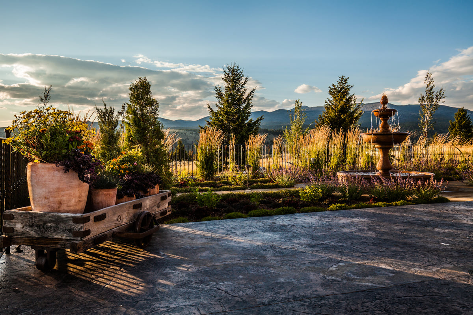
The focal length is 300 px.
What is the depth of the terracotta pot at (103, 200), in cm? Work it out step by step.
Endpoints: (91, 198), (116, 198)
Real size ≈ 24.4 cm
Size in the image = 116 - 91 = 25 px
Distance from the camera = focal length * real size / size in the image = 300 * 24.4 / 25 = 292.8 cm
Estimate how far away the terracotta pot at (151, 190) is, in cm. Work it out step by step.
Endpoints: (145, 196), (159, 187)
Real size ≈ 20.6 cm
Size in the image = sqrt((159 - 145)^2 + (196 - 187)^2) = 17 px
Distance from the camera = focal length * real size / size in the image = 300 * 20.6 / 17 = 363.5 cm
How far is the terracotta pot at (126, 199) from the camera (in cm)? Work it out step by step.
Endpoints: (115, 201), (135, 196)
Real size ≈ 22.2 cm
Size in the image = sqrt((135 - 115)^2 + (201 - 196)^2) = 21 px
Distance from the camera = focal length * real size / size in the image = 300 * 22.2 / 21 = 317.1 cm
